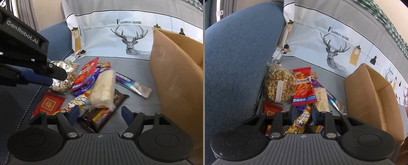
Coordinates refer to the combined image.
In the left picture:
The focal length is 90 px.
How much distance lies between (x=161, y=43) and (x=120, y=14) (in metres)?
0.327

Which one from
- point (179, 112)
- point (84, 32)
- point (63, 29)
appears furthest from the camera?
point (84, 32)

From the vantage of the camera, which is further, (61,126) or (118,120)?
(118,120)

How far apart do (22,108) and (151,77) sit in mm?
352

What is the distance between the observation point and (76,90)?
0.230 meters

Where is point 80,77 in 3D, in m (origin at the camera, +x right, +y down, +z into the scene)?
(-0.055, -0.021, 0.250)

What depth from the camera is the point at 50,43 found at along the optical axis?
25.5cm

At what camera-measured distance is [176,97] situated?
120 millimetres

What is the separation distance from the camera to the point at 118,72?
28.5 centimetres

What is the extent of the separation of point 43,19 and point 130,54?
2.706ft

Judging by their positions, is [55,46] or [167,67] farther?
[55,46]

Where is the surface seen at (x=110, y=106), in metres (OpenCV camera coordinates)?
(0.018, 0.037, 0.164)

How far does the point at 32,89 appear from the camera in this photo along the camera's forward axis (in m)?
0.192

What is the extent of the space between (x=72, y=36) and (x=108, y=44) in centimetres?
17.1

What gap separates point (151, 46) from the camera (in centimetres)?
38.8

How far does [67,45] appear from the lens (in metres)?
0.356

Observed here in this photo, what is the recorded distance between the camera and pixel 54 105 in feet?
0.669
